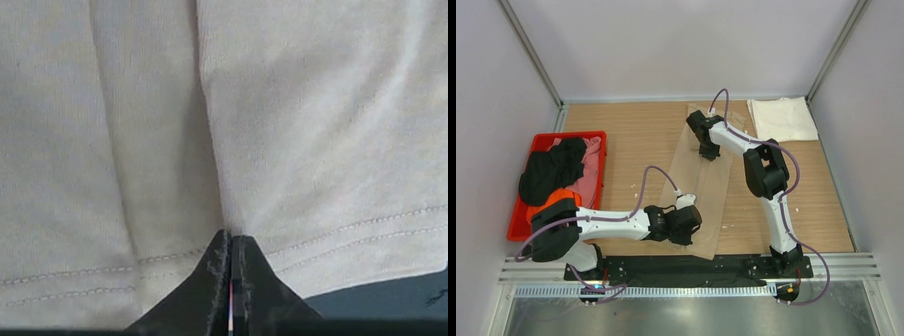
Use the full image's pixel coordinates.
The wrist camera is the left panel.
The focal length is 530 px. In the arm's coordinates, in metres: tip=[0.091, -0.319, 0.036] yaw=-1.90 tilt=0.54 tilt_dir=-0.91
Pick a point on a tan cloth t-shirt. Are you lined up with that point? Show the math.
Tan cloth t-shirt: at (338, 60)
Where the gripper would land: (209, 208)
Error right in the picture: about 0.041 m
Error up in the picture: about 0.046 m
Picture right, in the arm's axes = (cos(yaw), sin(yaw)) = (cos(-1.90), sin(-1.90)) = (-0.323, -0.946)
Picture up, in the arm's axes = (-sin(yaw), cos(yaw)) = (0.946, -0.323)
Move = error right * picture right + error up * picture up = 0.041 * (-0.323, -0.946) + 0.046 * (0.946, -0.323) = (0.030, -0.054) m
Goal = tip + move = (0.091, -0.319) + (0.030, -0.054) = (0.121, -0.373) m
Length of the move = sqrt(0.030^2 + (-0.054)^2) = 0.062 m
Lined up (within 0.02 m)? 0.062 >= 0.02, so no
